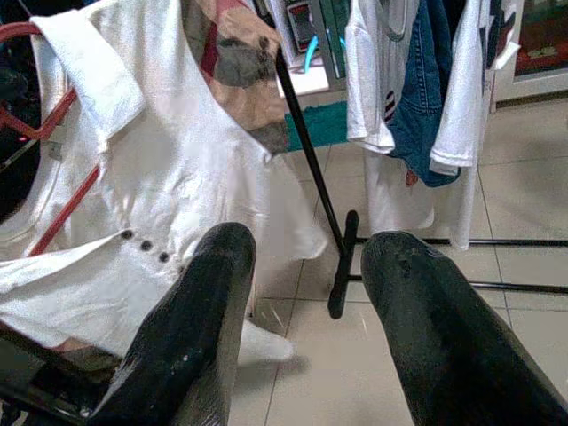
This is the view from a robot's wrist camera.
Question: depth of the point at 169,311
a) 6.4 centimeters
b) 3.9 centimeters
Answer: a

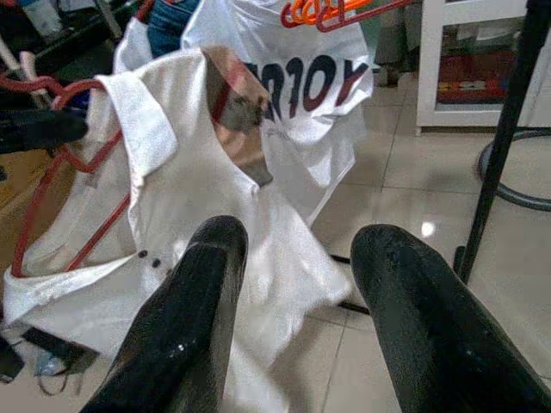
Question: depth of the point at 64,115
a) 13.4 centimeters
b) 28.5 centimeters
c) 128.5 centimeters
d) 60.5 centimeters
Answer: b

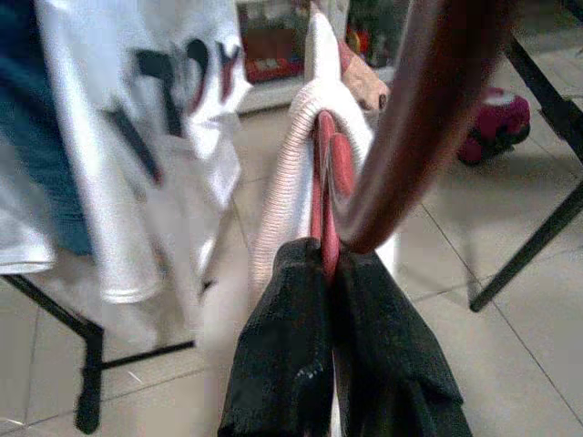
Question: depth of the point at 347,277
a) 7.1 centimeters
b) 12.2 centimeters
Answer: a

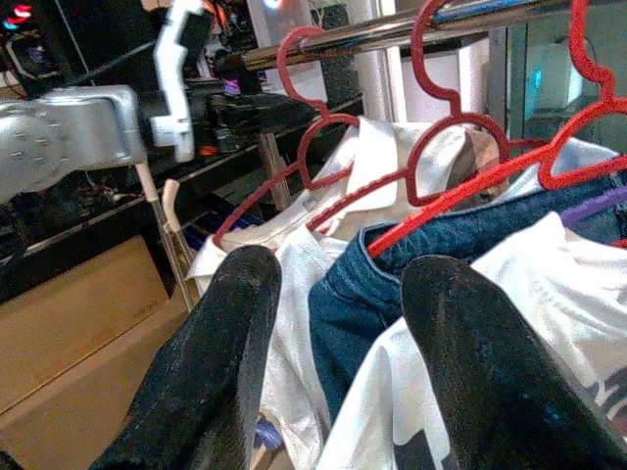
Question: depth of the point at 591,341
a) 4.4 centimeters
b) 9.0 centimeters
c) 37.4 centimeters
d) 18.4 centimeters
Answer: d

